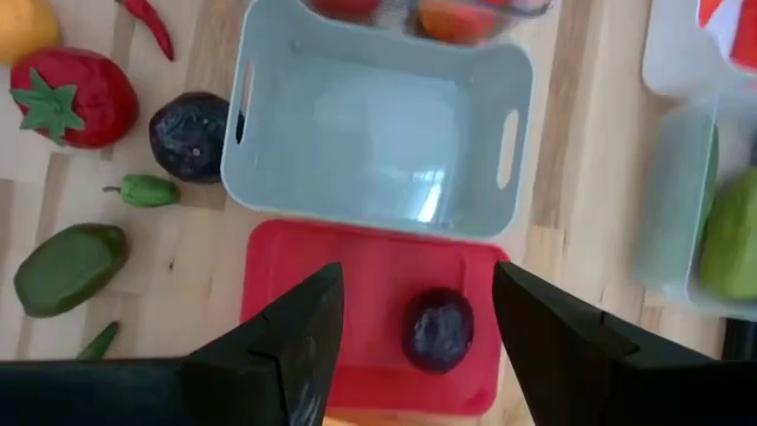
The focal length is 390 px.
Q1. Is the green avocado-like fruit located at x=69, y=266 found to the left or right of the red bin located at x=376, y=279 in this wrist-cam image?
A1. left

Q2. Is the green avocado-like fruit located at x=69, y=266 too wide for the fingers, given they open to 33 mm?
A2. Yep

Q3. Hey, can you tell me if the small green pepper located at x=149, y=188 is wider than 53 mm?
A3. Nope

